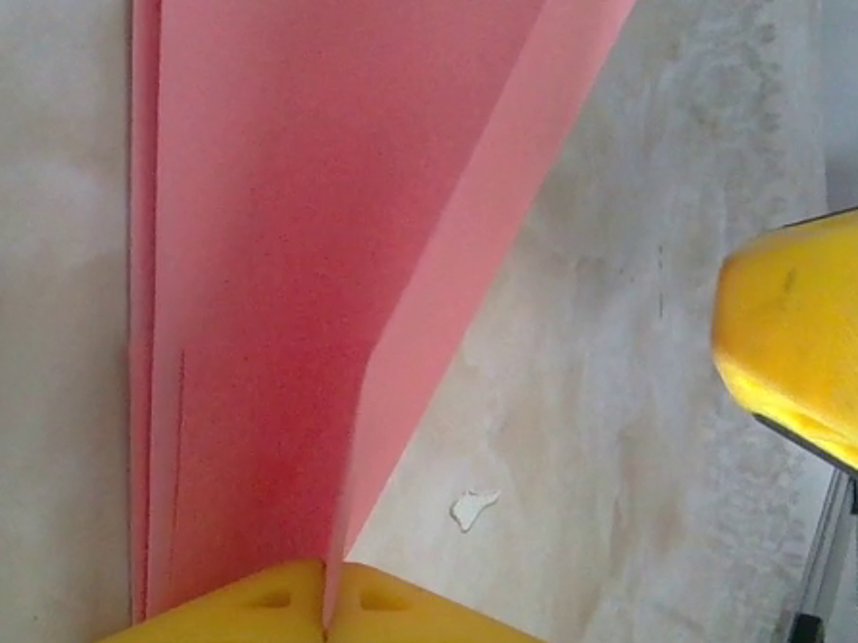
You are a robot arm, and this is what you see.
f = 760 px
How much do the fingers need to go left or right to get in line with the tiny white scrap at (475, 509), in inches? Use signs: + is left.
-1.1
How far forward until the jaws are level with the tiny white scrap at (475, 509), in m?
0.040
